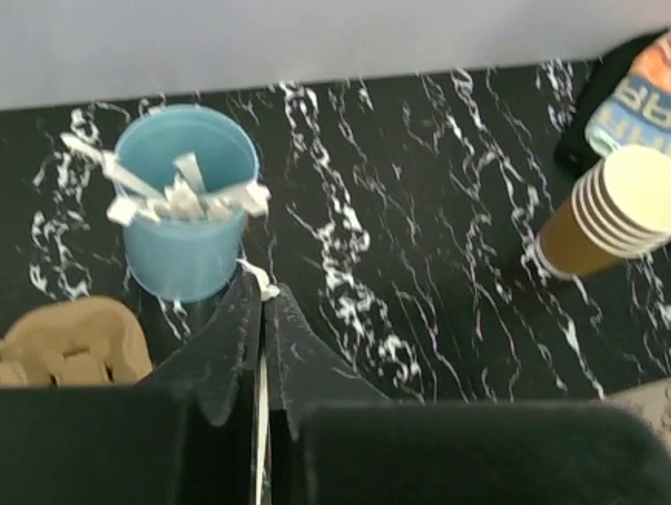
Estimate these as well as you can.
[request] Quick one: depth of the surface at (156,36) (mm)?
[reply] 552 mm
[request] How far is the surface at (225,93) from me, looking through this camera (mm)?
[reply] 659 mm
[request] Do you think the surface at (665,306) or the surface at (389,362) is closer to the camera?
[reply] the surface at (389,362)
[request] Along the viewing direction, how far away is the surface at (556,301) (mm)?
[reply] 650 mm
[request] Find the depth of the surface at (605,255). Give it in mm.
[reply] 591 mm
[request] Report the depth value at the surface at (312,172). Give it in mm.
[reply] 643 mm
